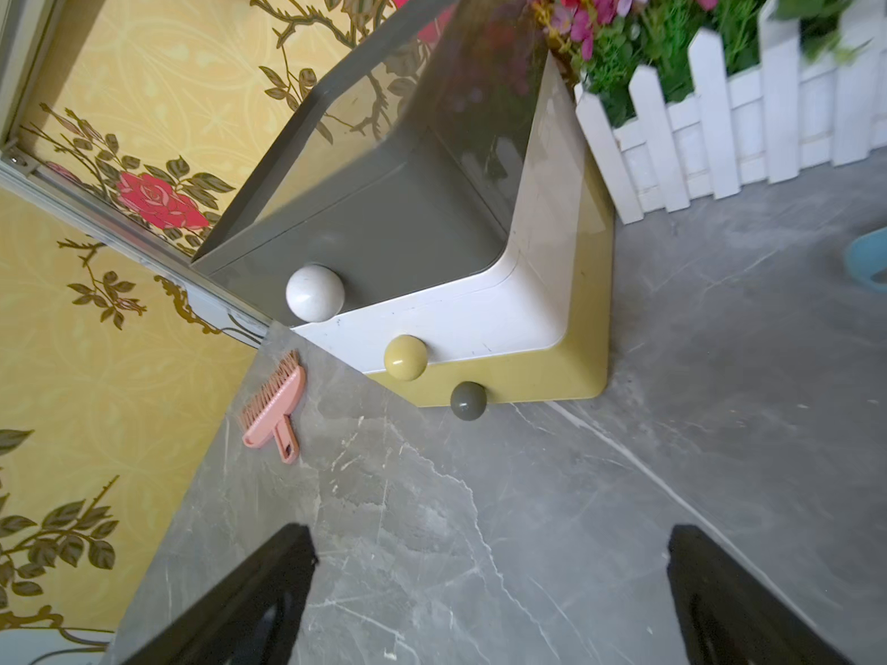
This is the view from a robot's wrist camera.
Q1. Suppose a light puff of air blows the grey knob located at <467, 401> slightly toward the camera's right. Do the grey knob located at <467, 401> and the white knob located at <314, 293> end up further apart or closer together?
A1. further apart

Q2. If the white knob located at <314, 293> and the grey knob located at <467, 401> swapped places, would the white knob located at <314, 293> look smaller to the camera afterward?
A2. yes

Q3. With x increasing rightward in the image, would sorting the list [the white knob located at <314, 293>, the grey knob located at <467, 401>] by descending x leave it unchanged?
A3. no

